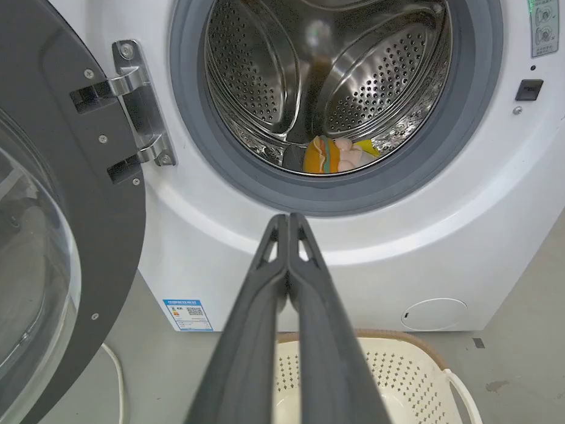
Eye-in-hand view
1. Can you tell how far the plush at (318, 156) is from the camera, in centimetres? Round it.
56
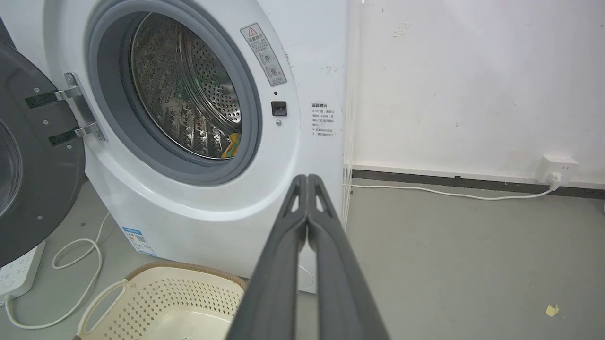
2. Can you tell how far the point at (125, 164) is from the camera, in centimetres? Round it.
51
